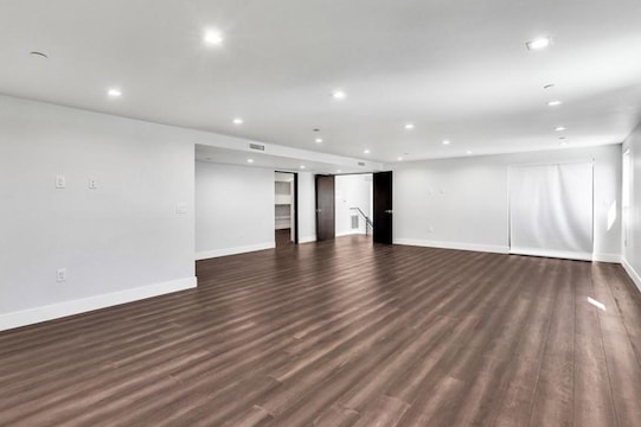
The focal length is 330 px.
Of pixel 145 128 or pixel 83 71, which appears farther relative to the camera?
pixel 145 128

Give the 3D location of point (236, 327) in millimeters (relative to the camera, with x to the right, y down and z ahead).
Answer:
(-883, 1198, 3505)

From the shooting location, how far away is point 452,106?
12.8 ft

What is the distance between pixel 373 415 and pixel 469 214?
301 inches

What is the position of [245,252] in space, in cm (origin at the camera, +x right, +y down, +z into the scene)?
(-195, 100, 868)

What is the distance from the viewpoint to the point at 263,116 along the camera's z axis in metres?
4.37

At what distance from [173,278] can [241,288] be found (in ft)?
3.32

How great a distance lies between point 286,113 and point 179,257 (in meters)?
2.75

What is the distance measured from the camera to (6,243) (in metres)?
3.53

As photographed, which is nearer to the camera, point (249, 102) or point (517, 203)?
point (249, 102)

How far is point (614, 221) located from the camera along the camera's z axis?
6.89 m

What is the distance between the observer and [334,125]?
4.88 metres

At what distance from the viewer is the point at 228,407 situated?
7.08ft

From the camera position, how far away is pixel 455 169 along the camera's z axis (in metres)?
8.89

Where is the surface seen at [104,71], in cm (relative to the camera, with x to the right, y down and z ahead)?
(-187, -123, 284)

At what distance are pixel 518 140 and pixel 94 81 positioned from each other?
22.0ft

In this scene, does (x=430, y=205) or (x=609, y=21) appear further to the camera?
(x=430, y=205)

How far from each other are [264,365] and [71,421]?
125 cm

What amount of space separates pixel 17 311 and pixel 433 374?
4.28m

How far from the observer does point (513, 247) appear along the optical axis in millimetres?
8096

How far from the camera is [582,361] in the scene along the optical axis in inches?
109

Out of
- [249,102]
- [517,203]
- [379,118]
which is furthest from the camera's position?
[517,203]

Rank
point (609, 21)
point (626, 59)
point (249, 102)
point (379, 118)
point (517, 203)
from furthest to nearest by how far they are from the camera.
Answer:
point (517, 203), point (379, 118), point (249, 102), point (626, 59), point (609, 21)
